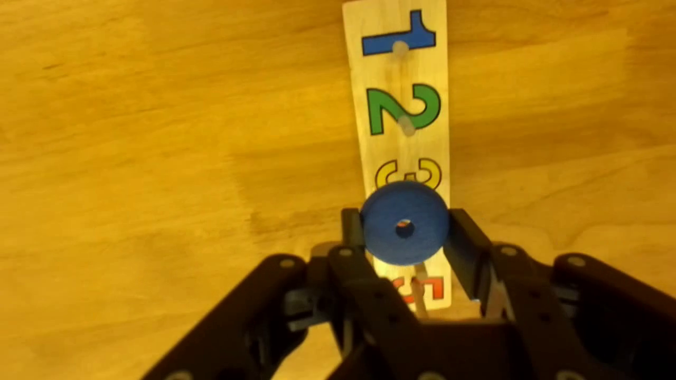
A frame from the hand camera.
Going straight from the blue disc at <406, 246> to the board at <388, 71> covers 0.108 m.
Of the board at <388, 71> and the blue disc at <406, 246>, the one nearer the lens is the blue disc.
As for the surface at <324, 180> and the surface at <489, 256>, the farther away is the surface at <324, 180>.
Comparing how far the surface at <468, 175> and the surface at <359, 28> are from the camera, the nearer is the surface at <359, 28>.
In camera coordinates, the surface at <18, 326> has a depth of 0.317 m.
